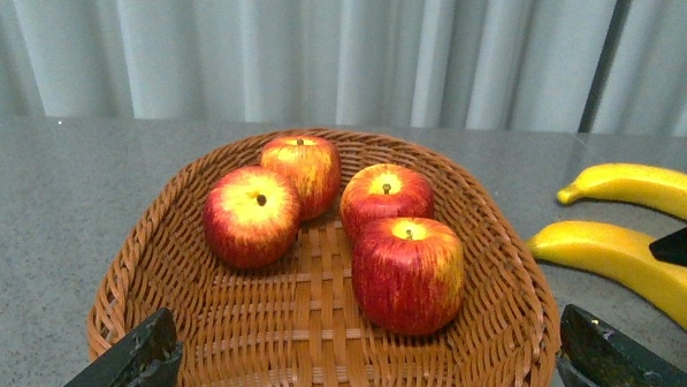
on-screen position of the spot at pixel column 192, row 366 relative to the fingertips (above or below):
below
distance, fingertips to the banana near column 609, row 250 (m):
0.323
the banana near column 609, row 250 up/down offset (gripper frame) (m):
down: 0.126
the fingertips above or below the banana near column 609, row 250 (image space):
below
